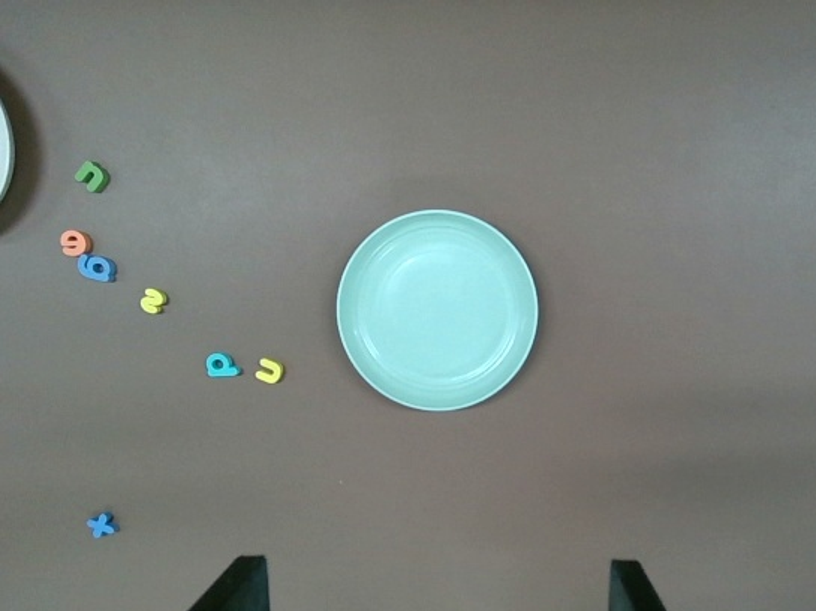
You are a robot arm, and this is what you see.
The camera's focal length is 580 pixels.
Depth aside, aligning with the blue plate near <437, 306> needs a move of 31 millimetres to the left and 66 millimetres up.
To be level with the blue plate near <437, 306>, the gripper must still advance 436 millimetres.
